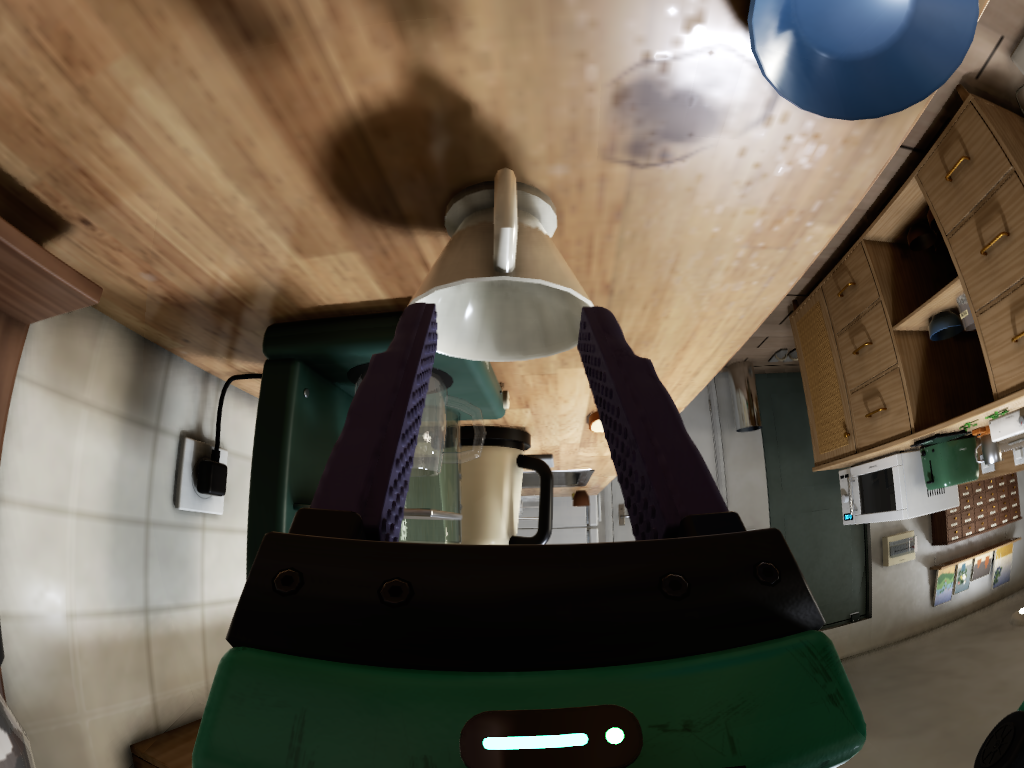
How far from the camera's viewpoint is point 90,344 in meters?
0.317

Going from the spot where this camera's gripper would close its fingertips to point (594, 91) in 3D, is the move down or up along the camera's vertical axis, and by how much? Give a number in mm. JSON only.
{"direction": "up", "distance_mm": 103}

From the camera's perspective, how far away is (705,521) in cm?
7.8

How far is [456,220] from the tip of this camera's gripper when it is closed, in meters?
0.107

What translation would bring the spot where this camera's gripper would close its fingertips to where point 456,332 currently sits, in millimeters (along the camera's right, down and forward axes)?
(-31, -9, 104)

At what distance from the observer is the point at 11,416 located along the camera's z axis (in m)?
0.223

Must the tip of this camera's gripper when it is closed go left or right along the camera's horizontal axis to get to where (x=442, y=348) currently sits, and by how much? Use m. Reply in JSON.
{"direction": "left", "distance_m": 0.039}

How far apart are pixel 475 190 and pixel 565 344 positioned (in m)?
0.099

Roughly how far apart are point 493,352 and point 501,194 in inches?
4.64

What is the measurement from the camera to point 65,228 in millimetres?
209

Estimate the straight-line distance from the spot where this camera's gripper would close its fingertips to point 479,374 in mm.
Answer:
259

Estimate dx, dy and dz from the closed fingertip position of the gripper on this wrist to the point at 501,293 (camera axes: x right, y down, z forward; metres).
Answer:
(-0.005, -0.033, 0.110)

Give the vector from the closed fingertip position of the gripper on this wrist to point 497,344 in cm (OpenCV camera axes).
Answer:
(-0.7, -0.3, 11.3)

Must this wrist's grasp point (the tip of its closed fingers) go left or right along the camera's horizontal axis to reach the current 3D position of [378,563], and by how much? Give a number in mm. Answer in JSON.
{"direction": "left", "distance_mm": 17}

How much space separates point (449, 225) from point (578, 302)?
0.277 ft

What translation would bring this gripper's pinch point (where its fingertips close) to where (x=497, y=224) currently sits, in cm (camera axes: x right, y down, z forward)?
(-0.4, -3.9, 0.4)

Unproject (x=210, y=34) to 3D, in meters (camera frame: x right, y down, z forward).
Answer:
(-0.119, -0.138, 0.122)

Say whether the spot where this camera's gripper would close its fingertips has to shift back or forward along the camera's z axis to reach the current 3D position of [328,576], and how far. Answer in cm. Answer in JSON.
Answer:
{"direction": "back", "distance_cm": 11.1}

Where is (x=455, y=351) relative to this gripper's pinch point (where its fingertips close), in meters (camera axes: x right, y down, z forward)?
(-0.032, 0.002, 0.106)

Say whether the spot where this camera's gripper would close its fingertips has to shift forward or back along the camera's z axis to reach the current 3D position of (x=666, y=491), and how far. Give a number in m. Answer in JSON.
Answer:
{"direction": "back", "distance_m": 0.080}
